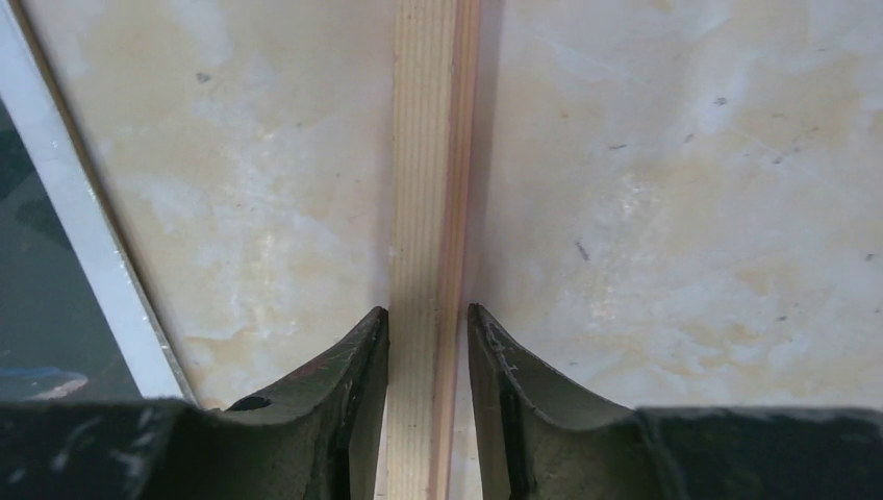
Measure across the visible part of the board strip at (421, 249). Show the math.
Real span ~ 2.2 cm
Edges: (392, 249), (463, 250)
Span in pixels = sqrt((463 - 392)**2 + (250 - 249)**2) = 71 px
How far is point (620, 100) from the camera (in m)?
0.13
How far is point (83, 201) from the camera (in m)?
0.15
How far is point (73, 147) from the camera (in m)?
0.15
